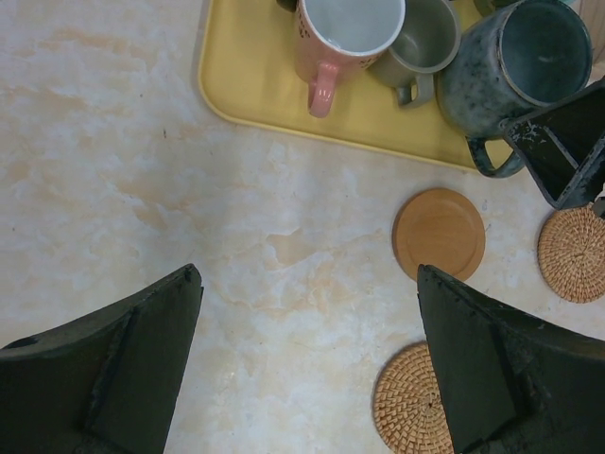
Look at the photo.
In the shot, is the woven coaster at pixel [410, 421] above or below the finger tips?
below

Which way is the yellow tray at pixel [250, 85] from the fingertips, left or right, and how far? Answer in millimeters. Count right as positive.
-49

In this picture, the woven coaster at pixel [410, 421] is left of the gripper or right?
right

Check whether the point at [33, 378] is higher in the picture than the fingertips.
no

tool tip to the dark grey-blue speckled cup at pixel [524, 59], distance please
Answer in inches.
11.0

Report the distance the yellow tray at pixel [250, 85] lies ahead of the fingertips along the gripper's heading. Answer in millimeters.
202

